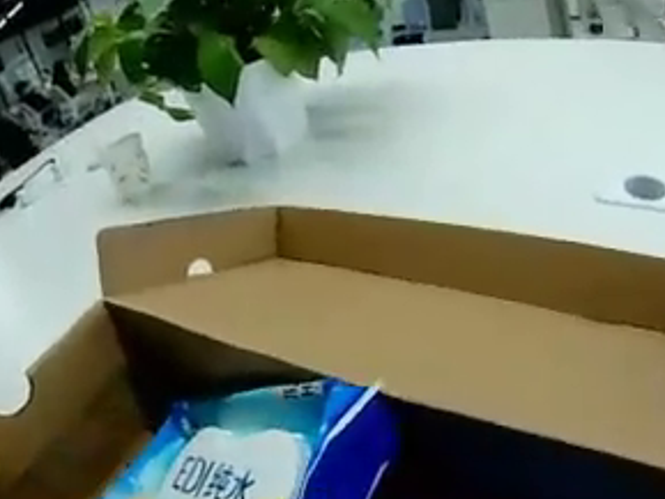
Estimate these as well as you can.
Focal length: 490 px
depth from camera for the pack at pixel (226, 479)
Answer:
143 millimeters
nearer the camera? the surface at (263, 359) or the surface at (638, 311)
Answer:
the surface at (263, 359)
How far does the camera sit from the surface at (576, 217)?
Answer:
345 millimeters
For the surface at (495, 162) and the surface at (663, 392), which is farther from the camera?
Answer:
the surface at (495, 162)
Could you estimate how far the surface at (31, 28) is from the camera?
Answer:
4703 millimeters
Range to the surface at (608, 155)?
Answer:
408 millimeters
